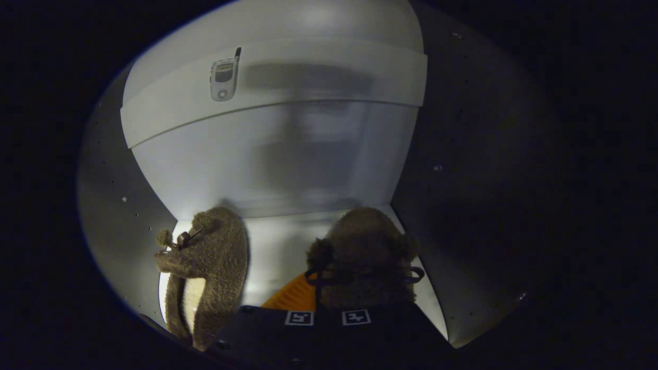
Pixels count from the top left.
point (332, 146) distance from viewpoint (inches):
6.1
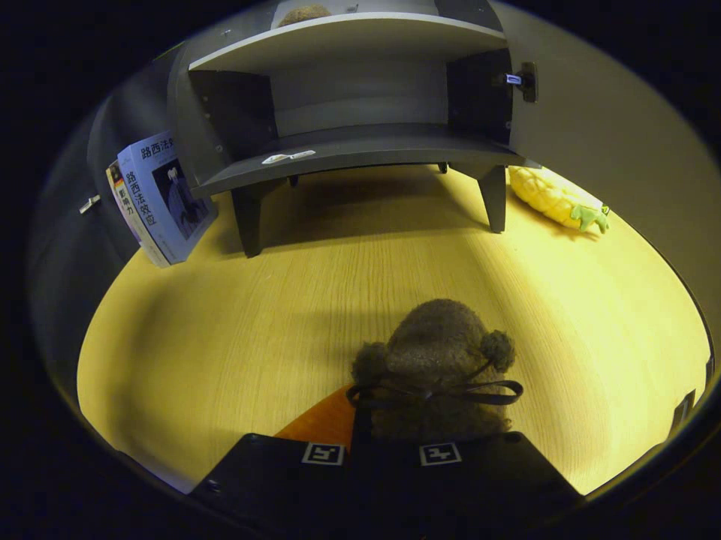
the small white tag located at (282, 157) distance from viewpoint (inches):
9.1
